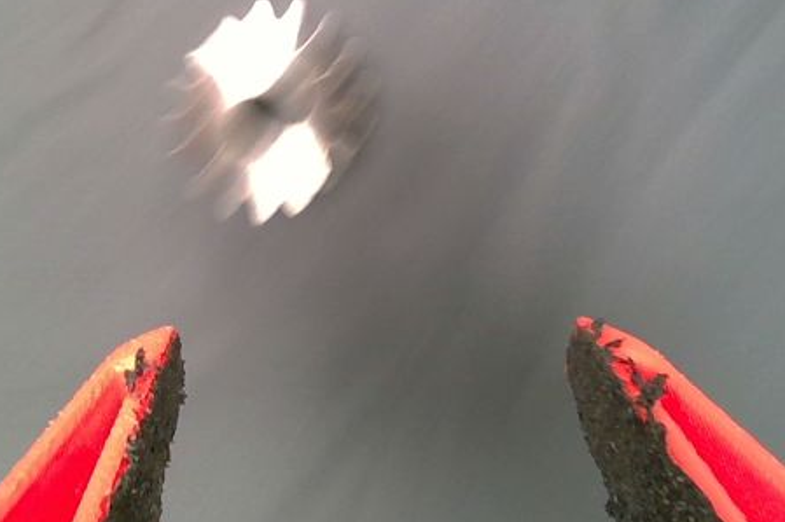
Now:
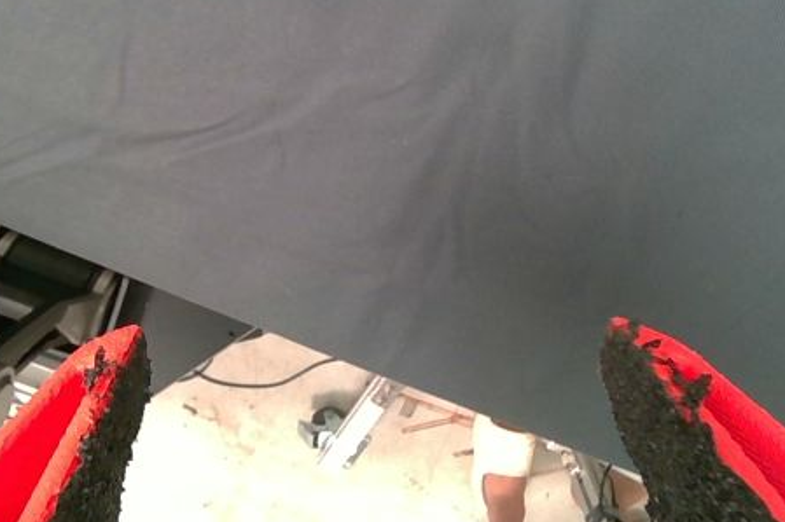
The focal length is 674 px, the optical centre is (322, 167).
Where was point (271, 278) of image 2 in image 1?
out of view
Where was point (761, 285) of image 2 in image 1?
out of view
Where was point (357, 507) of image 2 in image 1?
out of view
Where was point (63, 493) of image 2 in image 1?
on the gripper
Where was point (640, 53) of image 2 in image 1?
hidden
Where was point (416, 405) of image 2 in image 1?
out of view
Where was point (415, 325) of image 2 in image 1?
out of view
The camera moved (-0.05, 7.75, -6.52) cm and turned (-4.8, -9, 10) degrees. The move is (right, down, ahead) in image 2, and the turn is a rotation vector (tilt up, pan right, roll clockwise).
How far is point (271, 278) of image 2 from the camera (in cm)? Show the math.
Same point in image 1: out of view, so can't triangulate
Depth ≈ 33.0 cm
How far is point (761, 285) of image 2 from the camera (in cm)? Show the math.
Same point in image 1: out of view, so can't triangulate
Depth ≈ 31.7 cm
